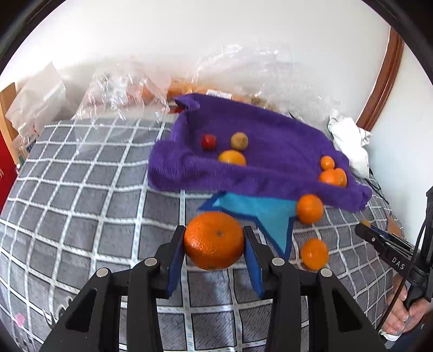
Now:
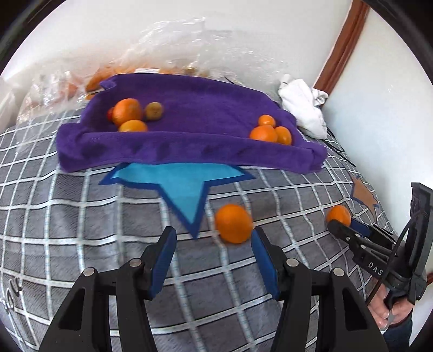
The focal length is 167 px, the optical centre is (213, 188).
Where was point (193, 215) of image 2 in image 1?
[284, 246]
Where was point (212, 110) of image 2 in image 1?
[284, 147]
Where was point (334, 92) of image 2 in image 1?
[374, 129]
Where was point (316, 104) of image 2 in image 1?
[362, 145]
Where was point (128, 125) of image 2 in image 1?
[229, 156]
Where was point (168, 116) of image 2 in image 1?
[250, 148]
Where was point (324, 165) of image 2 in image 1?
[367, 204]
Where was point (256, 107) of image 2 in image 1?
[315, 145]
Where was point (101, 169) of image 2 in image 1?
[198, 194]
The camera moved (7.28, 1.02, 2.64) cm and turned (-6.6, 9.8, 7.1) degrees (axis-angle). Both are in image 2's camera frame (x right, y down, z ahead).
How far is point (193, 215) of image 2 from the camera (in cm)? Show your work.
In image 1: (284, 246)
Lens distortion: too large to triangulate
Depth by eye ≈ 15.2 cm
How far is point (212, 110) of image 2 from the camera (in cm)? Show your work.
In image 1: (284, 147)
Lens distortion: too large to triangulate
Depth by eye ≈ 27.0 cm
